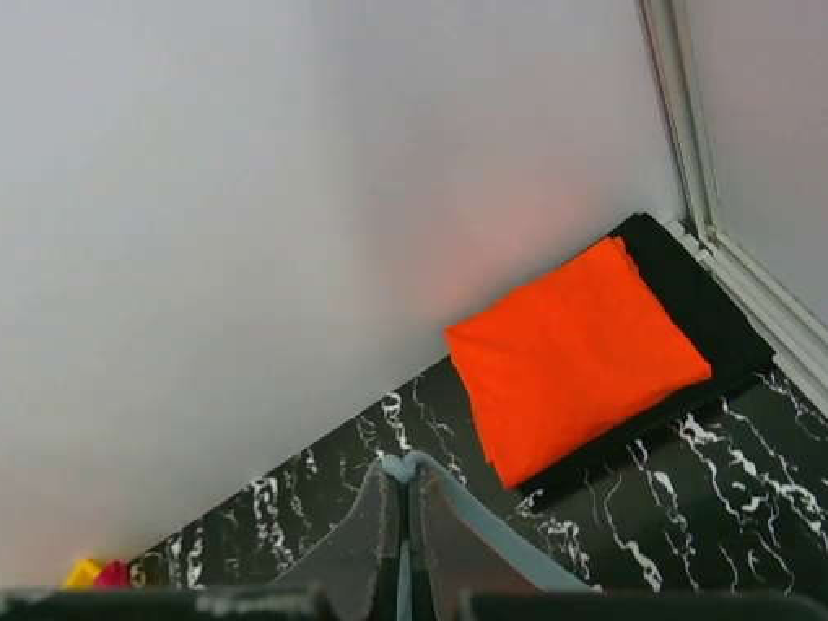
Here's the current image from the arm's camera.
Operator: Set the gripper width for the cloth located at column 579, row 350: how wide is it in inches? Use a full sentence.
Robot: The cloth located at column 579, row 350 has a width of 8.6 inches.
Operator: Work out how far the cloth located at column 579, row 350 is from the camera's viewpoint. Report lengths in inches. Use a full sentence.
Robot: The photo places the cloth located at column 579, row 350 at a depth of 25.8 inches.
